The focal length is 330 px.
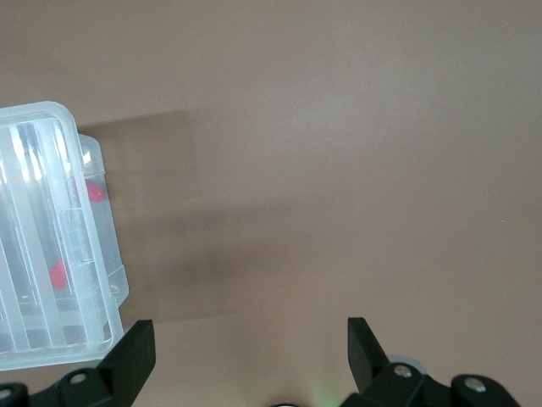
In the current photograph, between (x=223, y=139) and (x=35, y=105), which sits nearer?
(x=35, y=105)

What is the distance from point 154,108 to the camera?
619 mm

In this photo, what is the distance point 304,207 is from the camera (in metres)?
0.64

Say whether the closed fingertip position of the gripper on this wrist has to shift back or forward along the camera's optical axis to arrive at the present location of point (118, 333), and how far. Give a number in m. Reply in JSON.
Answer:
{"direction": "forward", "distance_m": 0.360}

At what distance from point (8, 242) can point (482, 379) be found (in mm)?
635

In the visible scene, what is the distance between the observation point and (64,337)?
52.9 centimetres

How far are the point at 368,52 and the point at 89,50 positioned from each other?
51.6cm

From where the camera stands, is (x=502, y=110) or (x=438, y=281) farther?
(x=438, y=281)

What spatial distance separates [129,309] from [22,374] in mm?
291

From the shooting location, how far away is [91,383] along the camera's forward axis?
10.1 centimetres

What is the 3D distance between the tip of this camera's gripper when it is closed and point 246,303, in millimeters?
536

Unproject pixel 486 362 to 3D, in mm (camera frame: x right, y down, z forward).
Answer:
(446, 329, 678)

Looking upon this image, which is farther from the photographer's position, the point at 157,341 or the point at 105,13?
the point at 157,341

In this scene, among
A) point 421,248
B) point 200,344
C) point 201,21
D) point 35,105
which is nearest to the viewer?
point 35,105

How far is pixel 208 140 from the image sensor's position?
24.62 inches

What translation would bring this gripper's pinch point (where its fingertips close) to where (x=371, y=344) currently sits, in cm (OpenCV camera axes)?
(4.7, -0.8, -4.2)

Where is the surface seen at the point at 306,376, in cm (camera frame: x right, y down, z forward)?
(7.3, 36.8, 70.0)

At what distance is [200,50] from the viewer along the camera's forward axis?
59.8 cm

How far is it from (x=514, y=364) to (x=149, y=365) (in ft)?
2.66

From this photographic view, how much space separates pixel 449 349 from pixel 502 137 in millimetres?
436

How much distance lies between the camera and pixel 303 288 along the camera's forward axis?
66.7 cm

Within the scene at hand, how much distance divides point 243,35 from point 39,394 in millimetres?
610

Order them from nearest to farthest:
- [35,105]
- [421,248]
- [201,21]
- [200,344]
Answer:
1. [35,105]
2. [201,21]
3. [421,248]
4. [200,344]

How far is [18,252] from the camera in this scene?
1.687 feet

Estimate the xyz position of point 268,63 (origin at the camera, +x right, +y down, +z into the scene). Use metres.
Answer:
(-0.009, -0.259, 0.597)

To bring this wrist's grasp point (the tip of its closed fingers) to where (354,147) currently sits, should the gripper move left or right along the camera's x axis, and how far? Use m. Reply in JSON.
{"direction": "right", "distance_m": 0.164}

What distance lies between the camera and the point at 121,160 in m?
0.64
